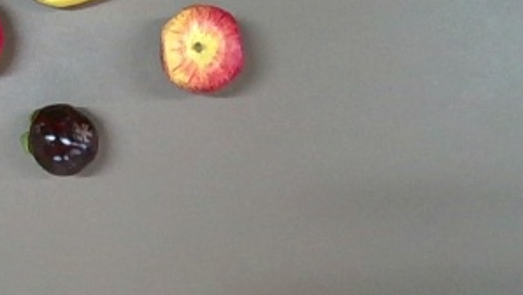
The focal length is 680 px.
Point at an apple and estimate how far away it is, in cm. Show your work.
Location: (200, 39)
Opposite edges: (202, 4), (202, 92)
Size in pixels = 92 - 4 = 88 px
True size ≈ 6.8 cm
Distance = focal length · true size / size in pixels = 680 · 6.8 / 88 = 52.5 cm
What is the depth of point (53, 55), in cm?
60.3
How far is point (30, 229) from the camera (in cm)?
63.1
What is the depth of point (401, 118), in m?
0.60
